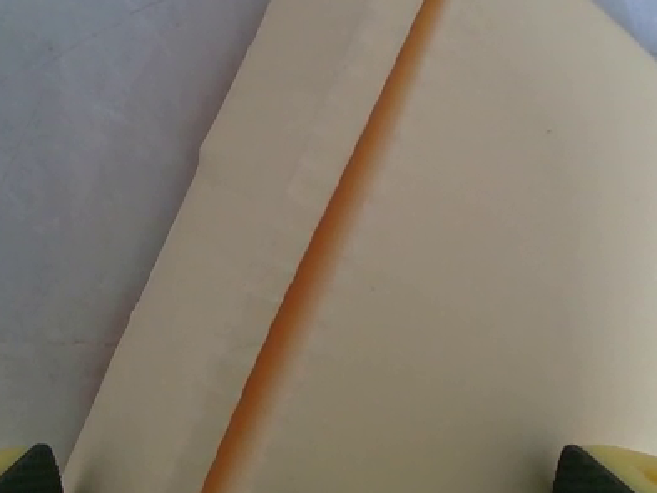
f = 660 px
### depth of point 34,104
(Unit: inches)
About 3.7in.

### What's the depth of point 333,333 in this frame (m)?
About 0.075m.

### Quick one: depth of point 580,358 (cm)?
About 9.7cm.

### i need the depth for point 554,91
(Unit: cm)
About 8.8cm.

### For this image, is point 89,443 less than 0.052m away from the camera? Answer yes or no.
No.

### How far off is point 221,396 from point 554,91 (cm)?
About 5.8cm.

